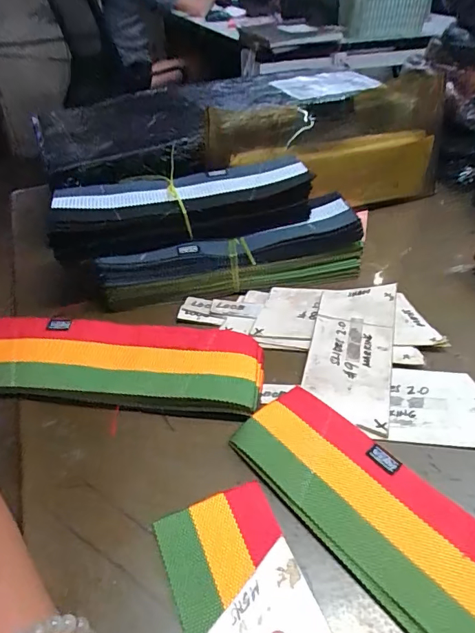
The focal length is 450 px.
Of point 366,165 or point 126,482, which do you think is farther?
point 366,165

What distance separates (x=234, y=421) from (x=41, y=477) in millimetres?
154

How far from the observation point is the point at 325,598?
0.900ft

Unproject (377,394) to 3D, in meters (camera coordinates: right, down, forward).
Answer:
(0.120, 0.067, 0.385)

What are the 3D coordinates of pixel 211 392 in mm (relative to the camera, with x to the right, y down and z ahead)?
(-21, 63, 370)

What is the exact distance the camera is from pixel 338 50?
1.372m

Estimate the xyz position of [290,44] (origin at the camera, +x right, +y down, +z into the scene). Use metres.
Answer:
(0.172, -0.879, 1.445)

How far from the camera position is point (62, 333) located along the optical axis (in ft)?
1.385

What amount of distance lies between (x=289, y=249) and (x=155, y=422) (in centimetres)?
23.2

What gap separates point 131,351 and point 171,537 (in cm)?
16.4

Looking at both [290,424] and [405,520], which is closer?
[405,520]

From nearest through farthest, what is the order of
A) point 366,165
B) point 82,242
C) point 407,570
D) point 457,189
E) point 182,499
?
point 407,570 < point 182,499 < point 82,242 < point 366,165 < point 457,189

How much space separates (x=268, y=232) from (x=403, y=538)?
0.311m

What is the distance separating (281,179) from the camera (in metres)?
0.481

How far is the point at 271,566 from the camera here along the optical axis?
0.931ft

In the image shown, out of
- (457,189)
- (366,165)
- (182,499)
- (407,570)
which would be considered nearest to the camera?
(407,570)

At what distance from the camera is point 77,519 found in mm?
318

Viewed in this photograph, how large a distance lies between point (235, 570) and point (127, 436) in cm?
13.9

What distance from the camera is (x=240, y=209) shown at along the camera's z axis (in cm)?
46.4

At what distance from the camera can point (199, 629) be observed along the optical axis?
26.3cm

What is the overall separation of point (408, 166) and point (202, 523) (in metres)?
0.521

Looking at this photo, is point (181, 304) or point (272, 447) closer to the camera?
point (272, 447)

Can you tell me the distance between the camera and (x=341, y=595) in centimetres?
27.5
